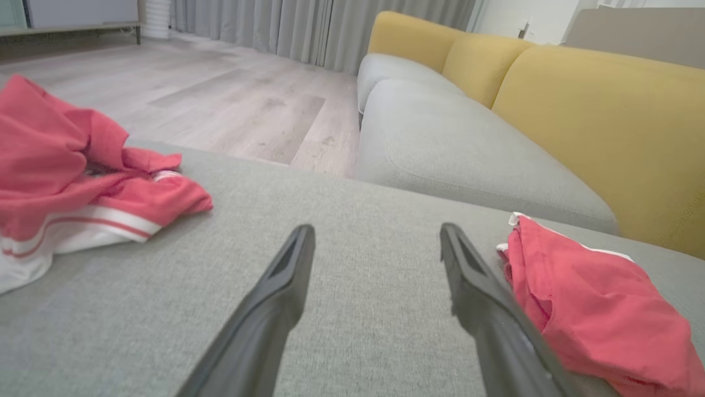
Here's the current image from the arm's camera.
Question: Where along the depth axis is pixel (x=126, y=107), counting from the camera? Report lengths in mm. No need to be exact. Number only.
Answer: 1434

Question: is pixel (x=501, y=0) more distant from the lens than pixel (x=515, y=61)
Answer: Yes

Question: What distance separates pixel (x=669, y=271) from the camera? Report lengths in mm. No need to be exact. Number only.
Answer: 380

